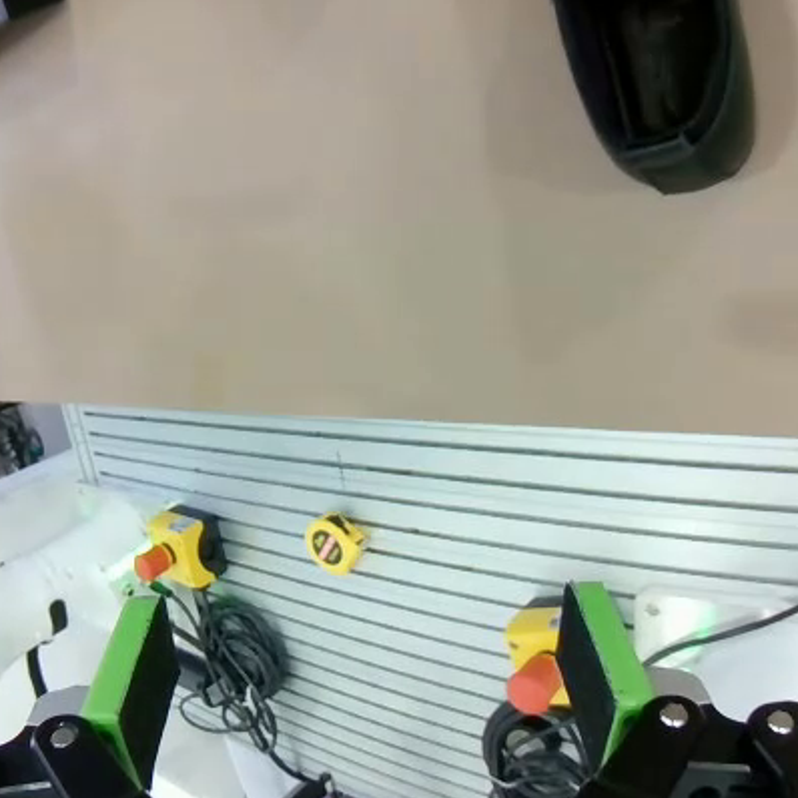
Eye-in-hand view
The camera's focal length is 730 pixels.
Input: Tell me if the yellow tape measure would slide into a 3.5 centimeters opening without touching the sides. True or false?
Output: false
